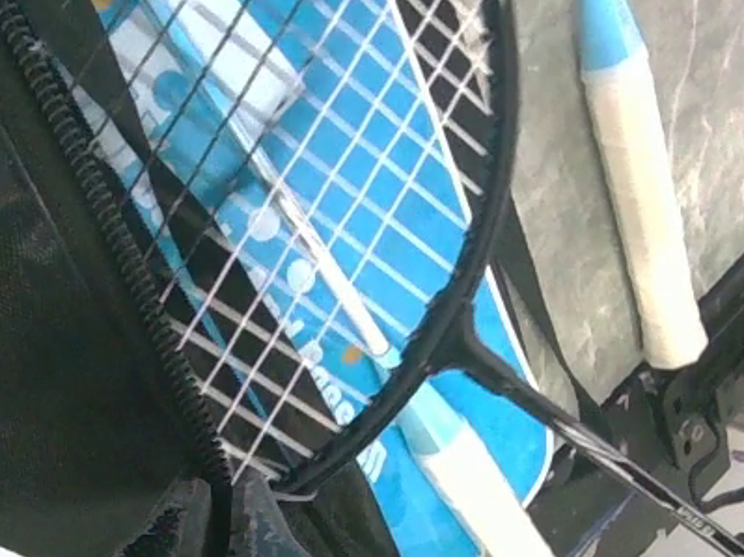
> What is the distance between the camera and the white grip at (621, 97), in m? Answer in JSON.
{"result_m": 0.32}
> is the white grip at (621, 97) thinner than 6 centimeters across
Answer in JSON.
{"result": true}
